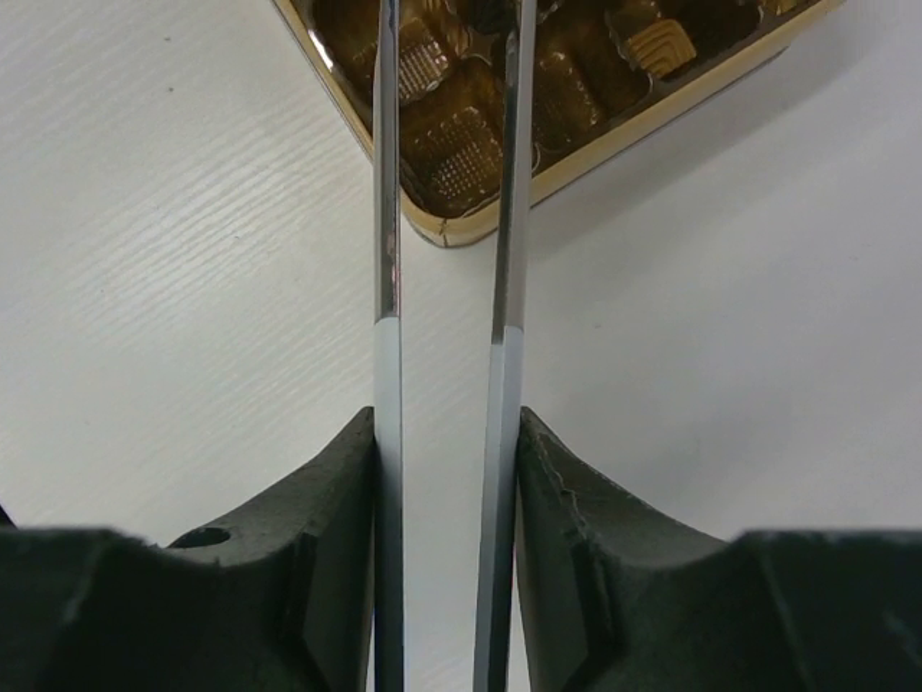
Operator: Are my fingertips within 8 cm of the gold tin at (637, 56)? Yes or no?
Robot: No.
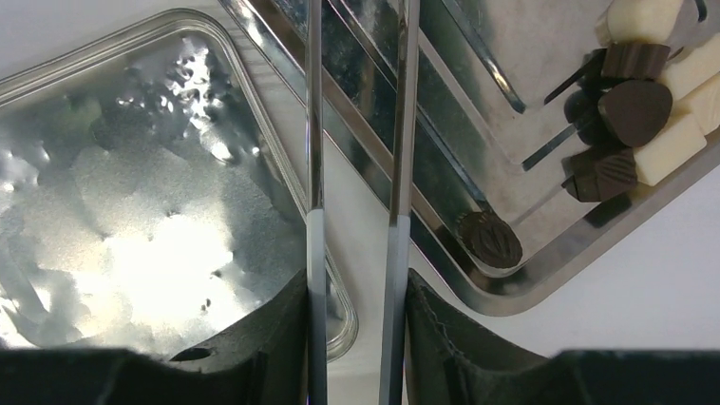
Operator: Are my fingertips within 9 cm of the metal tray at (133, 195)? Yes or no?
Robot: No.
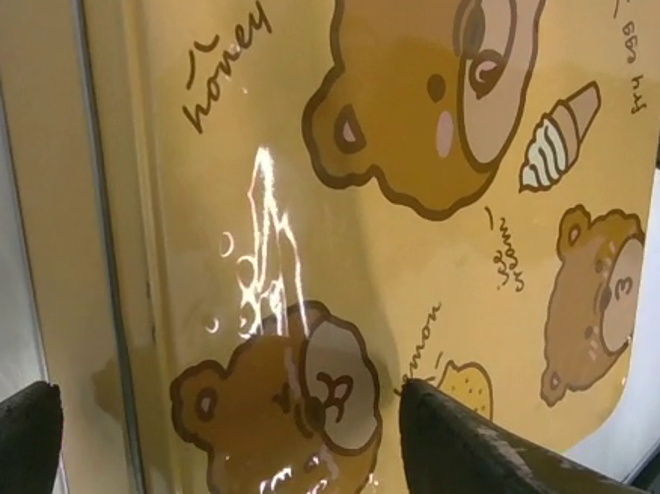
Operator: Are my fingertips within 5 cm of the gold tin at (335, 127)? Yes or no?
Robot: No.
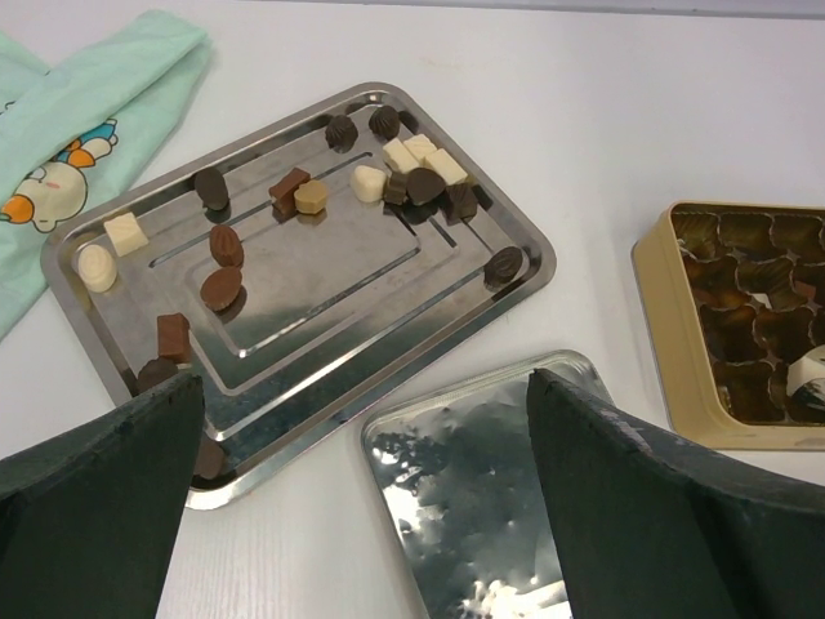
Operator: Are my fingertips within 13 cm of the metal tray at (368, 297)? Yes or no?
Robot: No.
